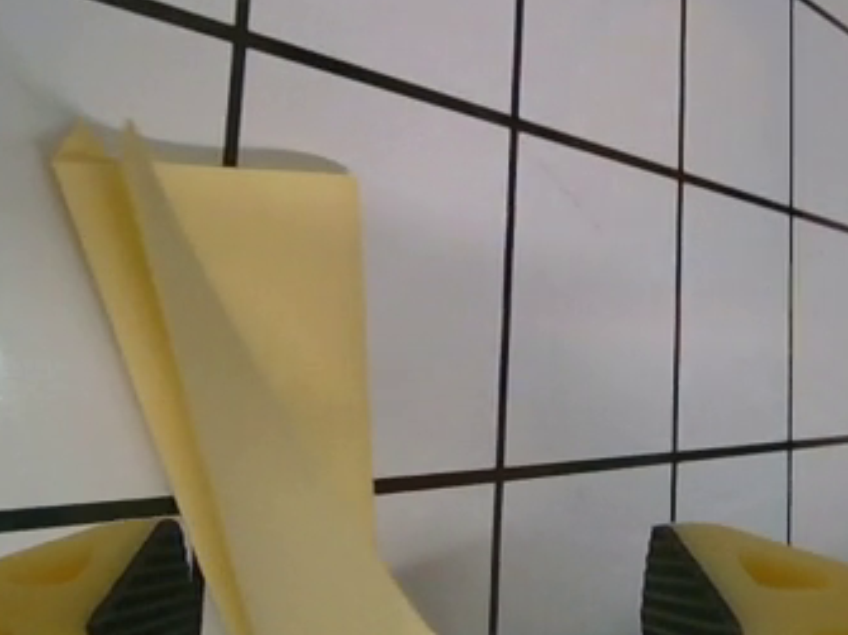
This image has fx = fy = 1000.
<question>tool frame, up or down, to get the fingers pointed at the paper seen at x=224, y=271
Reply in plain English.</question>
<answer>To aim directly at the paper seen at x=224, y=271, the end effector must shift, in its own frame, down.</answer>
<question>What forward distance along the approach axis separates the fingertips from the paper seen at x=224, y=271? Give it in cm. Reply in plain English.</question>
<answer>In the gripper's forward direction, the gap from the tips to the paper seen at x=224, y=271 measures 11.4 cm.</answer>
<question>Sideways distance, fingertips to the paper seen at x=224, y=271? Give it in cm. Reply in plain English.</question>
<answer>The sideways correction needed to align the end effector with the paper seen at x=224, y=271 is 4.0 cm left.</answer>
